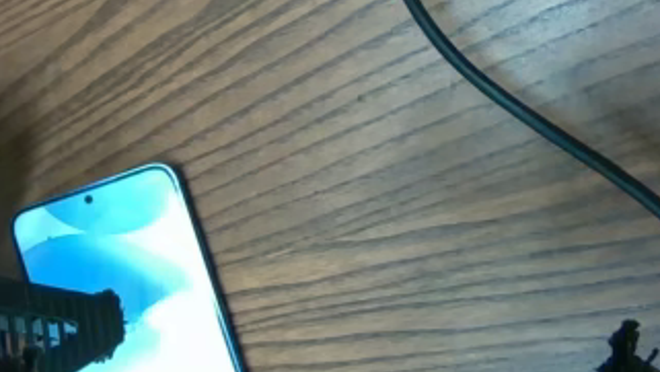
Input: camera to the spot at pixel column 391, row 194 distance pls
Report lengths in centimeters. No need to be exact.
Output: about 24 centimeters
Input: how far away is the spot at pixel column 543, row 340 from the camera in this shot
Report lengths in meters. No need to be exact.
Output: about 0.23 meters
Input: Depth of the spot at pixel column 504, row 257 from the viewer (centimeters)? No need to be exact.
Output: about 23 centimeters
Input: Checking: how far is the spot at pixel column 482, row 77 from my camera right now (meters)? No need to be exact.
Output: about 0.20 meters
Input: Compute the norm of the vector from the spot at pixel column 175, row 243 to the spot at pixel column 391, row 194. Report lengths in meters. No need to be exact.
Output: about 0.09 meters
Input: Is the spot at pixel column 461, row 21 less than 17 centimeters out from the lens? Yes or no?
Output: no
